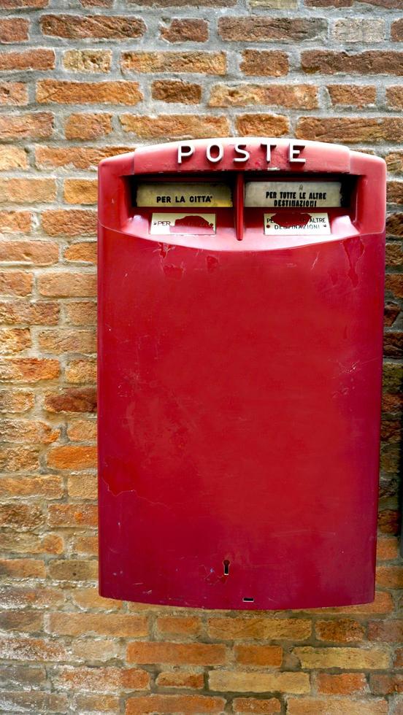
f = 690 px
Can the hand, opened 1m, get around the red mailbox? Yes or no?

yes

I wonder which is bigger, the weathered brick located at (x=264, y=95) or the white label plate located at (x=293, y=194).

the weathered brick

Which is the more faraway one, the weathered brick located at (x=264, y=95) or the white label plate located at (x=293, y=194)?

the weathered brick

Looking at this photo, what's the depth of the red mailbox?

1.21m

